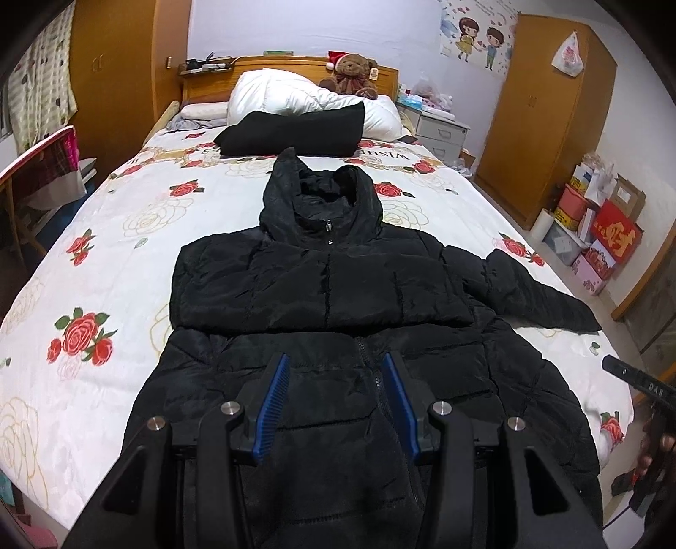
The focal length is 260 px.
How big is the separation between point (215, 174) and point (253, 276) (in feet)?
1.79

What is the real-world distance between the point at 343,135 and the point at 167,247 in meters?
0.72

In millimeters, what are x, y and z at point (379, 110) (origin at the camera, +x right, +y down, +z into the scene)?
(223, -864, 1029)

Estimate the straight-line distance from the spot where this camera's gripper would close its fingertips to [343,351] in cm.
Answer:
15.2

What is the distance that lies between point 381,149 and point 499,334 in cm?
97.4

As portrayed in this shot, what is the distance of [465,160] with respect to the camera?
166.7cm

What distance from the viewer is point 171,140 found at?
0.93m

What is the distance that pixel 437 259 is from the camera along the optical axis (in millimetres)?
429

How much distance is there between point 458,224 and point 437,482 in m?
0.69

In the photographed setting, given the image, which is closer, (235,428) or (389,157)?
(235,428)

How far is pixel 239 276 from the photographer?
320mm

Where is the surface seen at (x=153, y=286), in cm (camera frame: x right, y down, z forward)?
(-29.6, -0.4, 35.4)

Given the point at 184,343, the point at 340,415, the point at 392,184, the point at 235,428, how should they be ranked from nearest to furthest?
the point at 235,428
the point at 340,415
the point at 184,343
the point at 392,184

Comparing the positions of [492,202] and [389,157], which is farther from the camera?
[492,202]

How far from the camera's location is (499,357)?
268mm

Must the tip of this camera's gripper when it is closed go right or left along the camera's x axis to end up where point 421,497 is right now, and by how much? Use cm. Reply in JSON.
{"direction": "right", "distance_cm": 6.9}

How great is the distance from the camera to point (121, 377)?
0.23m

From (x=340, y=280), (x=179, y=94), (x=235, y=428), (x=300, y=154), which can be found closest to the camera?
(x=235, y=428)

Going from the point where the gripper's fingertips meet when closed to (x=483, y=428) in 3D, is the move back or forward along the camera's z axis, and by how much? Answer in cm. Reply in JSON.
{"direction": "back", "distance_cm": 6.6}

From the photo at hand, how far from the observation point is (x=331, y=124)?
2.648 ft

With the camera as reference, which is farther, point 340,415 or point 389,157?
point 389,157

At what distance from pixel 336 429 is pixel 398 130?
4.251 ft

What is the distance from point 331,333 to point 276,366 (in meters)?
0.20

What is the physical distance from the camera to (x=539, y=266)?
53.8cm

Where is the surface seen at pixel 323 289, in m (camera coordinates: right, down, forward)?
(-0.013, 0.000, 0.322)

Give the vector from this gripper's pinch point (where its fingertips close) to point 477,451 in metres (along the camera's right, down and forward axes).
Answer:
(0.044, 0.015, -0.072)

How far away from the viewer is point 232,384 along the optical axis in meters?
0.22
